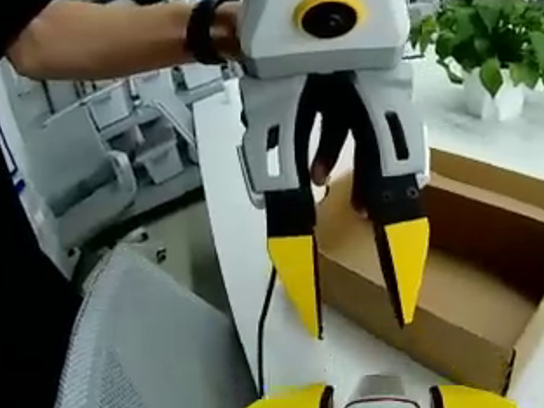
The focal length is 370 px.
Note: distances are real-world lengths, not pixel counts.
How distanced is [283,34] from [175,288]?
0.313 m

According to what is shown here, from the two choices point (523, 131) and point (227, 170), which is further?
point (227, 170)

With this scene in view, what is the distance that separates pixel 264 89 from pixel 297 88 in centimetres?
1.6

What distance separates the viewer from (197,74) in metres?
2.328

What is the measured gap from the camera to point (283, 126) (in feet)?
0.561

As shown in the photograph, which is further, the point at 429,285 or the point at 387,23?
the point at 429,285

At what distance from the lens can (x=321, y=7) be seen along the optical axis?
0.126 m

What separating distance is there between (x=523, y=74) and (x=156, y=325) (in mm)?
720

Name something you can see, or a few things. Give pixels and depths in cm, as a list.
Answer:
- open cardboard shoe box (494, 258): 35.2 cm
- potted plant (503, 40): 55.0 cm

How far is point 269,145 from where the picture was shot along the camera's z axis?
17.1 centimetres

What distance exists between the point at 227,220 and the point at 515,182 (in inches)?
18.29

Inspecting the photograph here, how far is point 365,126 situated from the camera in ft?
0.556

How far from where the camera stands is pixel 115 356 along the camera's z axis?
10.68 inches

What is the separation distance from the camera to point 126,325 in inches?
11.80

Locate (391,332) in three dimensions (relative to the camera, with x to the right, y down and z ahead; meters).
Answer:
(0.106, 0.119, 0.310)

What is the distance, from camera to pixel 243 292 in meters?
0.471

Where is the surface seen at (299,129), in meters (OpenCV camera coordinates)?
(0.012, -0.035, 0.174)

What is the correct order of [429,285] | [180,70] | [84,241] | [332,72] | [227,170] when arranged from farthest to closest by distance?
1. [180,70]
2. [84,241]
3. [227,170]
4. [429,285]
5. [332,72]
